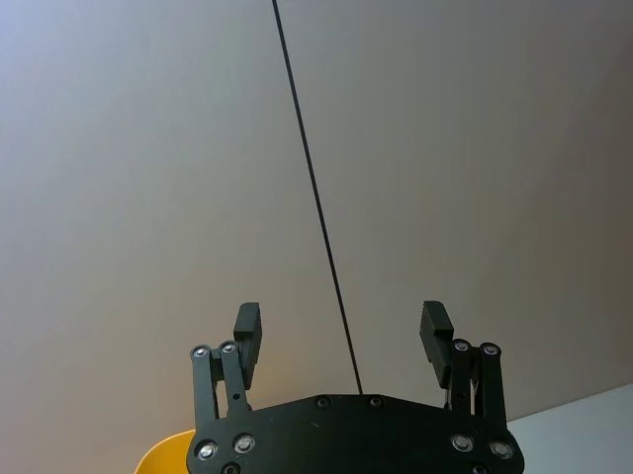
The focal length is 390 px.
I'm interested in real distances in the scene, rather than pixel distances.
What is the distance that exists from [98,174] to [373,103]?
283 millimetres

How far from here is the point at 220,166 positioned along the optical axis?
39.2 cm

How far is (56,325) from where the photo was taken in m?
0.398

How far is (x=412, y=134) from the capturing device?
1.347ft

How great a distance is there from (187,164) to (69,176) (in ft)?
0.368

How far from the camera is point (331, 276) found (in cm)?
43.0

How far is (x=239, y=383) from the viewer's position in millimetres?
138

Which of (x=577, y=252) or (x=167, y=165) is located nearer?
(x=167, y=165)

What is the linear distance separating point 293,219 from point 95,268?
0.208 m

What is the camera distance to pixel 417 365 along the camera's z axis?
0.465 m

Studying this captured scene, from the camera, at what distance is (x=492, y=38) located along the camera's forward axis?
1.316 feet

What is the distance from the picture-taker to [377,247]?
1.410 feet

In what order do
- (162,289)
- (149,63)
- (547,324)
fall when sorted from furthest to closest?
(547,324) → (162,289) → (149,63)

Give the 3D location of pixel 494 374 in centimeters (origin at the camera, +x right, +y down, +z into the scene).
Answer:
(6.3, 4.9, 13.8)

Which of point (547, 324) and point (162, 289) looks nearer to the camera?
point (162, 289)

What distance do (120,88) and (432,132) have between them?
315mm

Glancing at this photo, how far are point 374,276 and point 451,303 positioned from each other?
10.1cm

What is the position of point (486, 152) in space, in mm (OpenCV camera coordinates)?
(184, -93, 424)

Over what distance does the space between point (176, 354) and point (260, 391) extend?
0.104m

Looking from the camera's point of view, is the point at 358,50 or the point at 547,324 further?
the point at 547,324

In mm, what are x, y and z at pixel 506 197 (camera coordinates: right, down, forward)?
(213, -45, 438)

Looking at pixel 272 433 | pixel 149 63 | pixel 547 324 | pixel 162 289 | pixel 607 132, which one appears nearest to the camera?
pixel 272 433

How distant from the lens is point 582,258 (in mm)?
465
